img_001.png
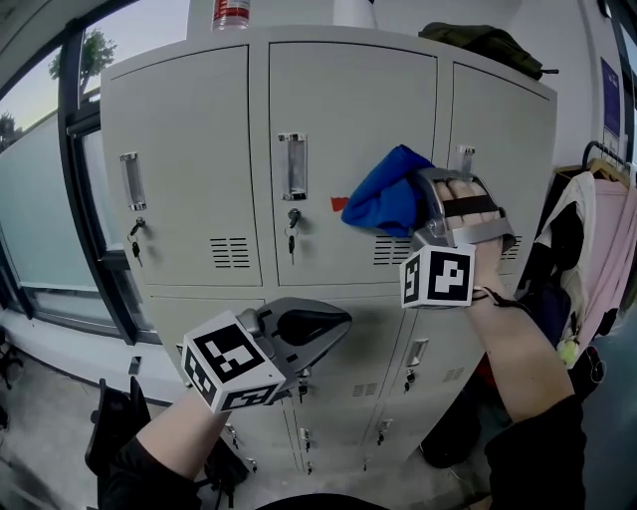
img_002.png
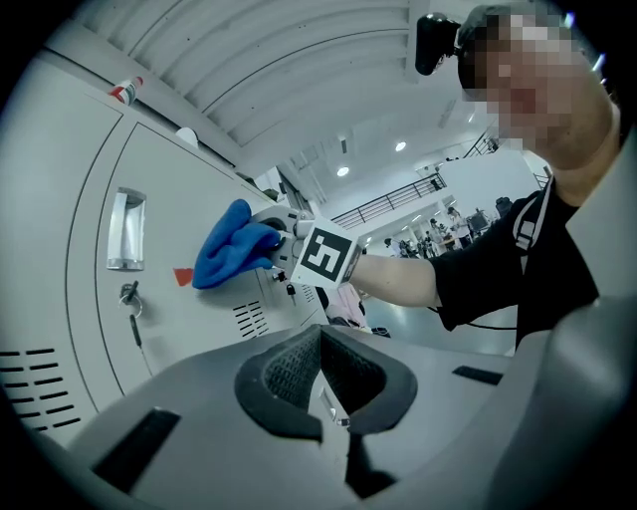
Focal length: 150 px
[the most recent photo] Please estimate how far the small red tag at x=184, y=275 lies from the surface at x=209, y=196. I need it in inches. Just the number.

6.8

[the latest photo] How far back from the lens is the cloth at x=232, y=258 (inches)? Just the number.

6.6

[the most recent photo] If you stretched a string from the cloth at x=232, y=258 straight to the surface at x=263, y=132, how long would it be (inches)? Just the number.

60.9

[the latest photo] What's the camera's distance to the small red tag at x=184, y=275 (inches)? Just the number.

6.2

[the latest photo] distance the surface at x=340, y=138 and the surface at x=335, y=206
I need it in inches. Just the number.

108.2

